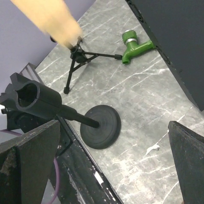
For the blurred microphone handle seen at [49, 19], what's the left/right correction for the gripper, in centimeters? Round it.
5 centimeters left
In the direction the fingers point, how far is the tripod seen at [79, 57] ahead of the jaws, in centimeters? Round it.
32 centimeters
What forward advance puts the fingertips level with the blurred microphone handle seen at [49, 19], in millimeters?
61 millimeters
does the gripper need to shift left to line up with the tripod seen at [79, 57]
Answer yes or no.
yes
